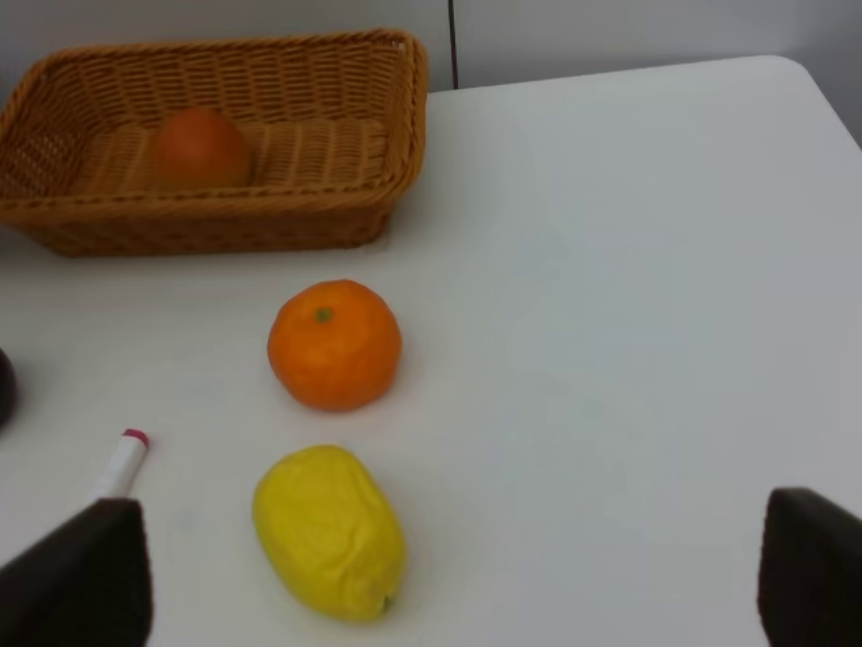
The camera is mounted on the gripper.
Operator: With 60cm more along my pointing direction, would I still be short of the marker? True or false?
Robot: False
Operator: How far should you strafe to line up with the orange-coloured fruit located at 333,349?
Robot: Left: 5.2cm
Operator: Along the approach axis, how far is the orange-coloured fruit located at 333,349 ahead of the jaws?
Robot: About 28.0cm
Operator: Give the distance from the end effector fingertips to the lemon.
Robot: About 23.8cm
